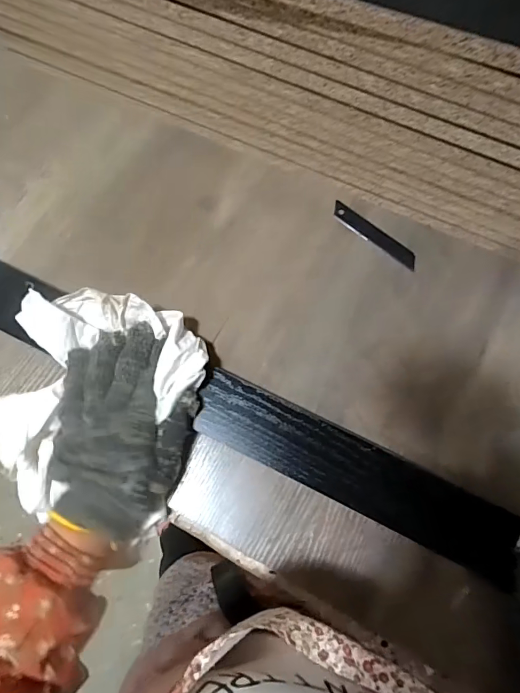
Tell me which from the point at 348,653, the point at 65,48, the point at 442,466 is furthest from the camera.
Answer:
the point at 65,48

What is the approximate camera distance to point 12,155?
43.0 cm

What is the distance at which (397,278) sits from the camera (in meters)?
0.405

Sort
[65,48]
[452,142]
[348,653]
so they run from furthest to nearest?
1. [65,48]
2. [452,142]
3. [348,653]

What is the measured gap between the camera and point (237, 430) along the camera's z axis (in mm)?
359

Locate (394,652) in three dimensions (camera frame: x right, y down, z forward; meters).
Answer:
(0.105, 0.237, 0.329)

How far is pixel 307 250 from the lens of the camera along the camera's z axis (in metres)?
0.409

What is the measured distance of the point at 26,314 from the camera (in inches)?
13.93

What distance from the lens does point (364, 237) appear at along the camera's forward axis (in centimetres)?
41.4

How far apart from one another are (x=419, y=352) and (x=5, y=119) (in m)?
0.477

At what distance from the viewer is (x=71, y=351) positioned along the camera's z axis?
1.146 feet

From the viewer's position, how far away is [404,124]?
0.325m

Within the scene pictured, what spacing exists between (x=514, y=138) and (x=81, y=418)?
37.5 cm

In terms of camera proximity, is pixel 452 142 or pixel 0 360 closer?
pixel 452 142

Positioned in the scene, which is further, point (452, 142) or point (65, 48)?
point (65, 48)

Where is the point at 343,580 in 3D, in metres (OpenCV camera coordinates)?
(0.066, 0.186, 0.336)

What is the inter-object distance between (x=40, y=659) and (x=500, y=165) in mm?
454

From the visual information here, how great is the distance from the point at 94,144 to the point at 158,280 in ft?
0.562

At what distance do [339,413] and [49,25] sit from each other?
437 mm

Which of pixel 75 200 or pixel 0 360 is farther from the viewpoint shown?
pixel 75 200

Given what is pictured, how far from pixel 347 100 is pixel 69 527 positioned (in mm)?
378

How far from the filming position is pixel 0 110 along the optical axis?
17.41 inches

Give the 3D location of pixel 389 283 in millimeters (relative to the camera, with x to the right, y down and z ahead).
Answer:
(123, -60, 402)
